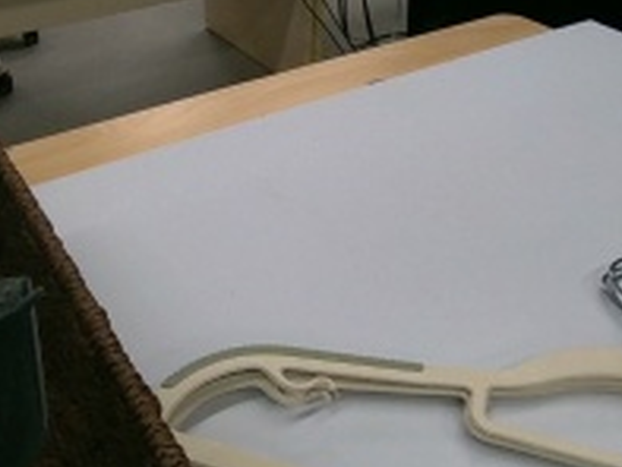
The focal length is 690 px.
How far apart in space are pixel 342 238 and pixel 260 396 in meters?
0.131

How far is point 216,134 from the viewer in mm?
513

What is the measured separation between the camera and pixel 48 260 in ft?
0.664

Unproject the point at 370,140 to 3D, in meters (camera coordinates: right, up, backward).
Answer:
(0.043, 0.068, -0.511)

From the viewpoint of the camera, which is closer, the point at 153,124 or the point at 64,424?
the point at 64,424

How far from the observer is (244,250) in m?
0.404

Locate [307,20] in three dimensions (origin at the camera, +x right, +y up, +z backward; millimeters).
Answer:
(-12, 581, -1902)

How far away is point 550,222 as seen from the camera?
43.7cm

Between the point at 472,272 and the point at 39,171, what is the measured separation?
0.312 m

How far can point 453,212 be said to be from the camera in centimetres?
44.2

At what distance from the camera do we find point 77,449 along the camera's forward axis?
0.899 feet

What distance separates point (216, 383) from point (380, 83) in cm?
34.9

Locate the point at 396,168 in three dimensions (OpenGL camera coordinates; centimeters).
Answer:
(5.8, 4.5, -48.3)

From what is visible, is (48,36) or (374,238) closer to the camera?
(374,238)

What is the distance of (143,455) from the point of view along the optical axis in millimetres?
161

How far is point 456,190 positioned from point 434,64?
241 mm

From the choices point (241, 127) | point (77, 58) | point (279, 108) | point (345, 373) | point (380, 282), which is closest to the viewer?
point (345, 373)

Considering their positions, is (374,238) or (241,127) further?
(241,127)

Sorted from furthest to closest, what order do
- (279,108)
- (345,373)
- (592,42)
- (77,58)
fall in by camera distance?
(77,58) > (592,42) > (279,108) > (345,373)

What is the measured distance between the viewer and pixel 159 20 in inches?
90.45

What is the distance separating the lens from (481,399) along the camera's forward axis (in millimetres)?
317

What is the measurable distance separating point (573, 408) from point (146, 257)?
0.240m

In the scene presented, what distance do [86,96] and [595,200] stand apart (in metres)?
1.635
